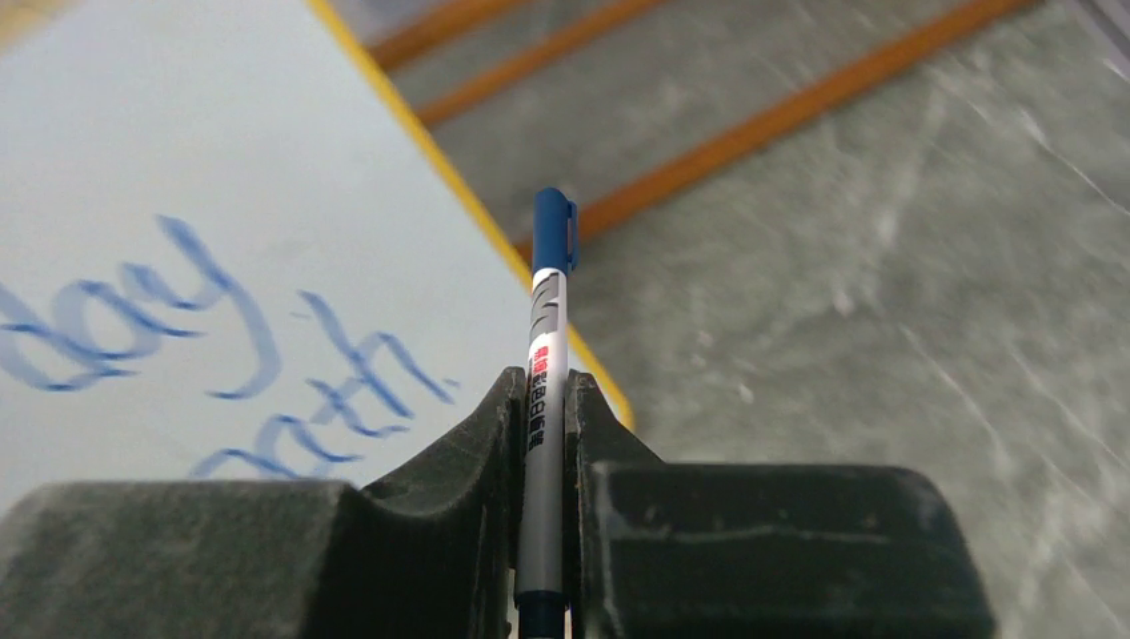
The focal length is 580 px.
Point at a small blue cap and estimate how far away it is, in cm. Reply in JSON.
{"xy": [555, 212], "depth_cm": 19.7}
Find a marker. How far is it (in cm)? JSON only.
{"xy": [539, 598], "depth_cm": 9.3}
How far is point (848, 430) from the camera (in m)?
0.29
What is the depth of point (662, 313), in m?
0.35
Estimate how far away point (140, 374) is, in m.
0.22
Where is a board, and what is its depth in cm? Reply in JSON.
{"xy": [264, 276], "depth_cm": 22.4}
